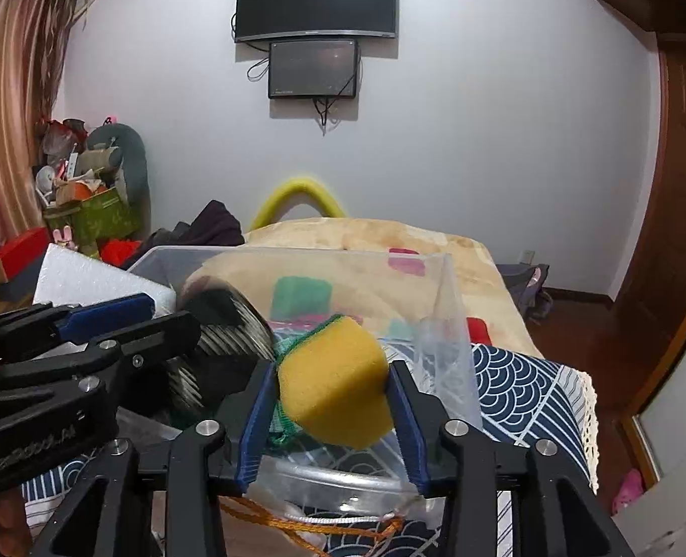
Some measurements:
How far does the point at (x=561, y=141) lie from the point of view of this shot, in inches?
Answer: Roughly 47.2 in
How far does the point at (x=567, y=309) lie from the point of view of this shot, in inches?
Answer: Roughly 61.7 in
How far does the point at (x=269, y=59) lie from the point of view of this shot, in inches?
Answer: Roughly 43.4 in
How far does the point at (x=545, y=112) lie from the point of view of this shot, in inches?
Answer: Roughly 45.1 in
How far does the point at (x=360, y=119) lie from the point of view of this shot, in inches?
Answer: Roughly 50.7 in
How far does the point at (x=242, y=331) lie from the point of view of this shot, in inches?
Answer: Roughly 6.3 in
